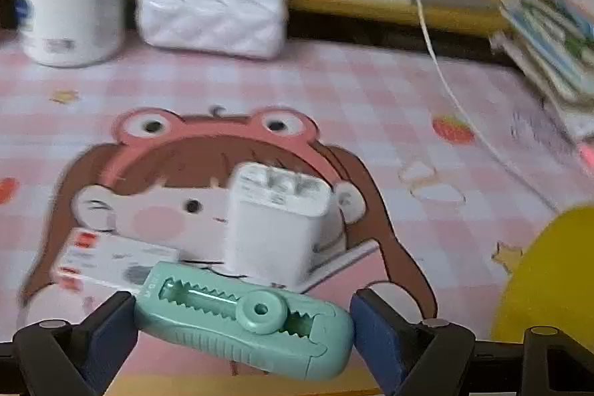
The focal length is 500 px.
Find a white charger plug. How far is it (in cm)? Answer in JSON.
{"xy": [276, 227], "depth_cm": 22.1}
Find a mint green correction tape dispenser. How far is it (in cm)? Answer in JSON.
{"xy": [246, 318], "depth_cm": 13.4}
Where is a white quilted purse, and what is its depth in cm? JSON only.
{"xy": [212, 13], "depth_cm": 39.0}
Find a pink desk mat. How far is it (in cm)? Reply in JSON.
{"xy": [313, 93], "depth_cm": 39.6}
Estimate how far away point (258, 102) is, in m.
0.38
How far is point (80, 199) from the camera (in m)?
0.28
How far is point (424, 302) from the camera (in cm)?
24.1
